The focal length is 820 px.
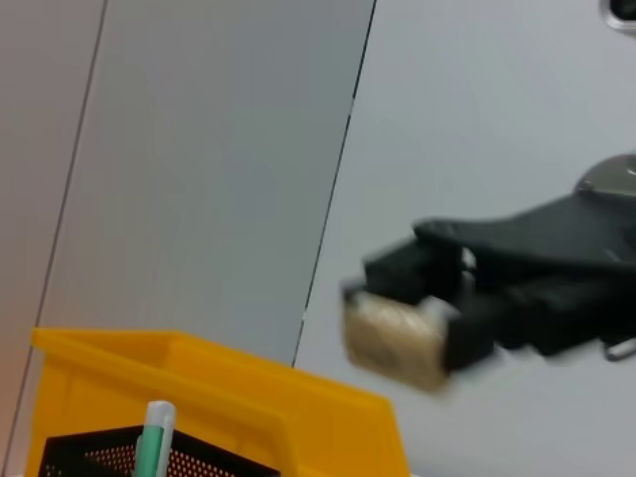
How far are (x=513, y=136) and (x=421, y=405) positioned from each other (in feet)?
1.015

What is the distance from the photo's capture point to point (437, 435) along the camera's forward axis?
891mm

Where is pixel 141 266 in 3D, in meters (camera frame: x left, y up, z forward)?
(0.143, -0.023, 0.670)

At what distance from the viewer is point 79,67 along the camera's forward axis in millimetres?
573

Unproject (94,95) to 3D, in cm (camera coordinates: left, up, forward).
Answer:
(15.9, 10.2, 59.1)

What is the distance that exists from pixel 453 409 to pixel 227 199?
342mm

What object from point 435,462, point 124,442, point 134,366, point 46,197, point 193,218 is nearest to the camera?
point 124,442

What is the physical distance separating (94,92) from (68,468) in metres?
0.339

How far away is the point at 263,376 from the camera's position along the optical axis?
574 millimetres

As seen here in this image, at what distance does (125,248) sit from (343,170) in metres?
0.374

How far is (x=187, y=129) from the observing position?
2.273 feet

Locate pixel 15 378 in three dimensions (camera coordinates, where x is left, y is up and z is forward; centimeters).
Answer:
(20.9, -9.7, 57.2)

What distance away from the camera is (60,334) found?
0.501 metres

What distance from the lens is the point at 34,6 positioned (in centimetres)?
53.1

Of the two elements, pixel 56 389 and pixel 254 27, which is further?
pixel 254 27

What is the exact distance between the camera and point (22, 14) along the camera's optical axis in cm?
52.4

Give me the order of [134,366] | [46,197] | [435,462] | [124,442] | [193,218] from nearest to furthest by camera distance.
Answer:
[124,442] < [134,366] < [46,197] < [193,218] < [435,462]

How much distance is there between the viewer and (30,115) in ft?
1.779

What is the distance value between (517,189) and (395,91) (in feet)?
0.593

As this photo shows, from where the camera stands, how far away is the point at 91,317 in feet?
2.065

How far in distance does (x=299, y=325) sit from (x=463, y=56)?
0.354m

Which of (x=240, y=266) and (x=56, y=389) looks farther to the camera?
(x=240, y=266)

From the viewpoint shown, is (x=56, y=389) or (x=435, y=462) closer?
(x=56, y=389)
